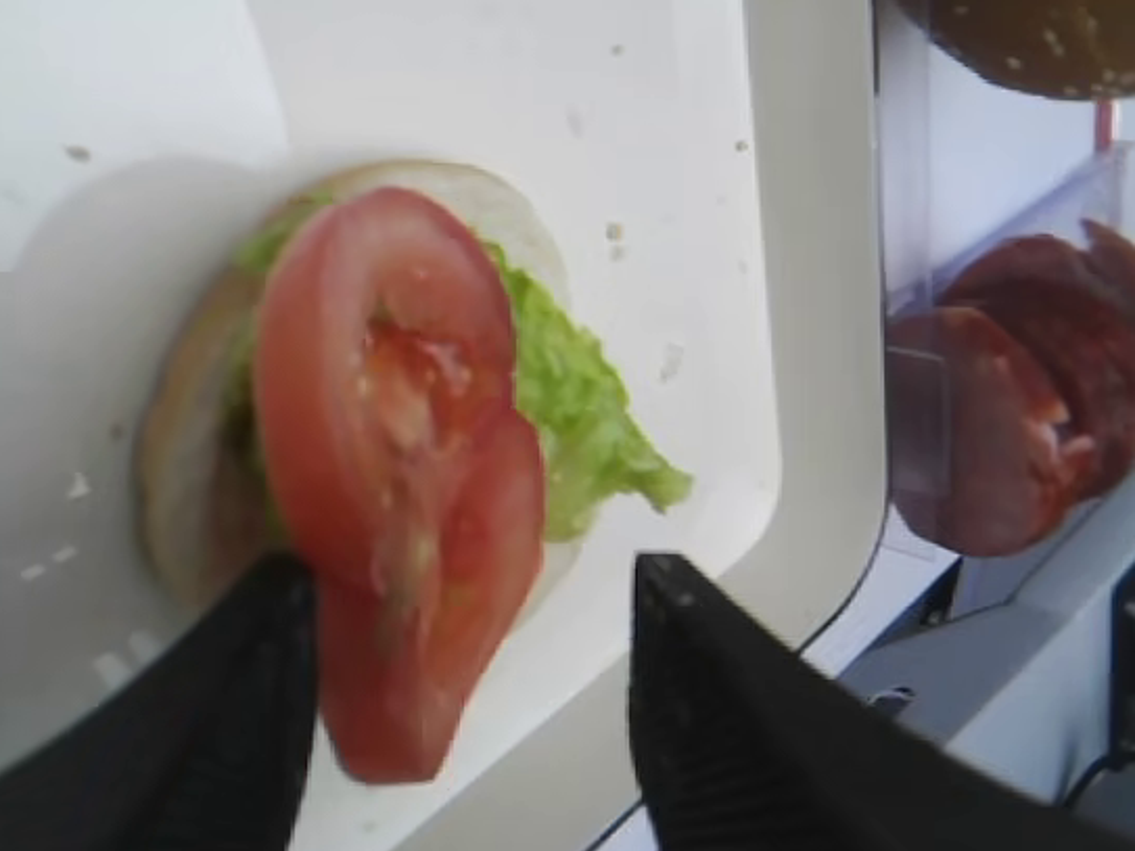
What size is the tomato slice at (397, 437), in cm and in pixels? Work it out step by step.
Physical size ≈ 6.6 cm
Edges: (348, 204), (457, 718)
Apparent size = √((457 − 348)² + (718 − 204)²) = 525 px
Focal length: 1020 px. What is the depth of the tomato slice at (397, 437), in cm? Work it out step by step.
Depth = focal length × physical size ÷ apparent size = 1020 × 6.6 ÷ 525 = 12.8 cm
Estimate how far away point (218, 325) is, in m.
0.141
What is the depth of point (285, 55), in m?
0.151
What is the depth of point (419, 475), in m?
0.122
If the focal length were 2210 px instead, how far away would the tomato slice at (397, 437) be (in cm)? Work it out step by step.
Depth = focal length × physical size ÷ apparent size = 2210 × 6.6 ÷ 525 = 27.8 cm
